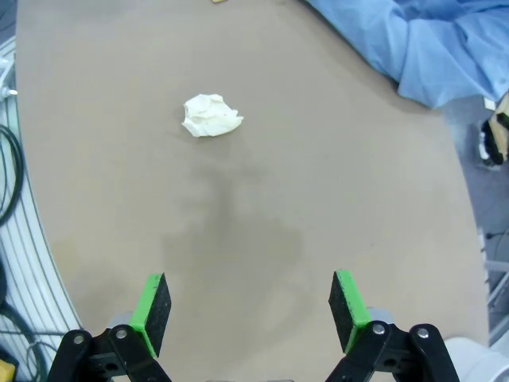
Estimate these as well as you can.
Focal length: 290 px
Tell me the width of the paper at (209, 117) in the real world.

6.0 cm.

